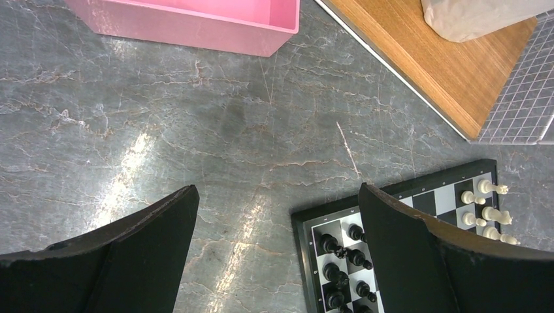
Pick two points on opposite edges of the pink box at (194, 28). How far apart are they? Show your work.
Real span ≈ 15.6 cm
Edge pixels: (91, 28), (298, 28)
Span in pixels = 298 - 91 = 207 px
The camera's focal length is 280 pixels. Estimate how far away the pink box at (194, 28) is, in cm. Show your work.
Distance from the camera = focal length × real span / span in pixels = 280 × 15.6 / 207 = 21.1 cm
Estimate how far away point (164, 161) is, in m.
0.249
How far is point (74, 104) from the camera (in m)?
0.224
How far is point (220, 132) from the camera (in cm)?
26.3
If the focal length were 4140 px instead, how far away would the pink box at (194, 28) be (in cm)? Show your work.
Distance from the camera = focal length × real span / span in pixels = 4140 × 15.6 / 207 = 312.0 cm
